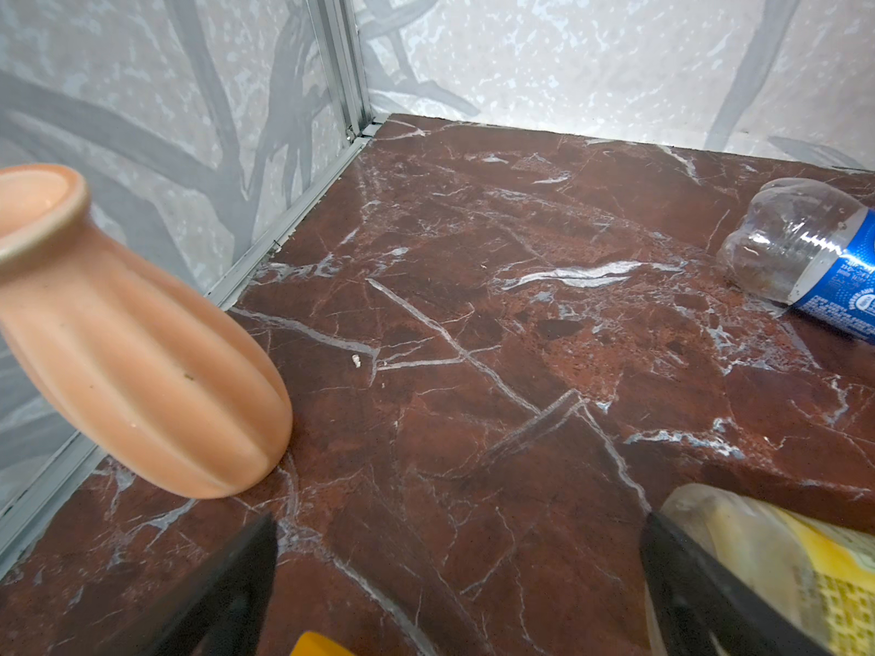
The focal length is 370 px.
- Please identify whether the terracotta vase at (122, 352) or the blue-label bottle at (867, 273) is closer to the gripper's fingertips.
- the terracotta vase
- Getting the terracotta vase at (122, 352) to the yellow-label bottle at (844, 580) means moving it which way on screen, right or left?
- right
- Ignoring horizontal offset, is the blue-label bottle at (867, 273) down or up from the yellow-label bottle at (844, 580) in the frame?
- up
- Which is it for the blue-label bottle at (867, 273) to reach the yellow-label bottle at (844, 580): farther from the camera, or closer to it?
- closer
